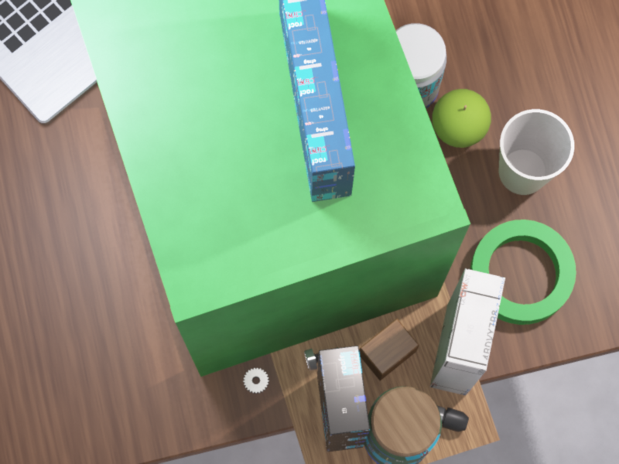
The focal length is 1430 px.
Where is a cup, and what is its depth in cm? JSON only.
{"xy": [534, 151], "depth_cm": 157.3}
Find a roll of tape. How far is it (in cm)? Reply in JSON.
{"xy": [550, 247], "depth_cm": 152.9}
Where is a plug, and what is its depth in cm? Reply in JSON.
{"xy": [453, 419], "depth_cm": 148.5}
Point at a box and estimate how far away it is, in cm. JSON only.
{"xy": [467, 332], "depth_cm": 135.4}
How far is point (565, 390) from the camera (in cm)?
228.4
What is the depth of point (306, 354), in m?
1.502
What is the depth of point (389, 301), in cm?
147.0
